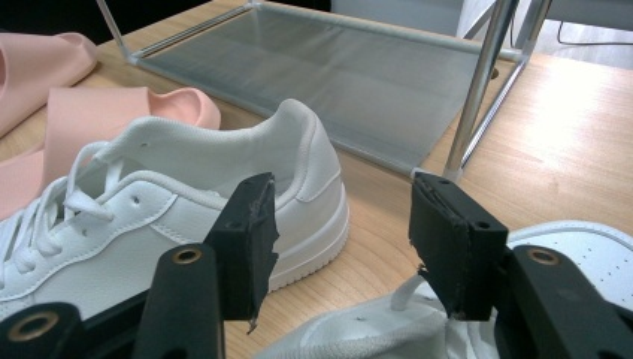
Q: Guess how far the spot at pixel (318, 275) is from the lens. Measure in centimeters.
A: 22.0 centimeters
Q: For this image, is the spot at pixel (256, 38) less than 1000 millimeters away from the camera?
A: yes
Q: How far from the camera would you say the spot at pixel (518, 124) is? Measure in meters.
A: 0.316 meters
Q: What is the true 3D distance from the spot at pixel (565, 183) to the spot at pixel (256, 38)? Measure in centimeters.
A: 43.6 centimeters
